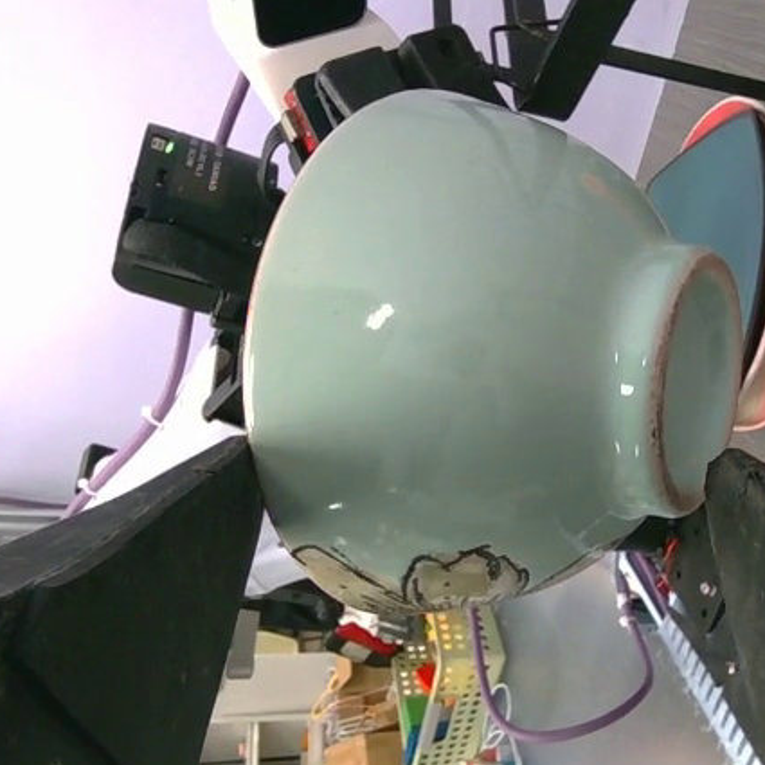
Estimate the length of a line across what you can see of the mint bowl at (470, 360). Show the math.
Physical span ≈ 9.2 cm
Opposite edges: (408, 606), (565, 135)
Apparent span = √((565 − 408)² + (606 − 135)²) = 496 px
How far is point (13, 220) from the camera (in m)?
0.655
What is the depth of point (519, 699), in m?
0.862
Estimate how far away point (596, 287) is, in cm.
12.9
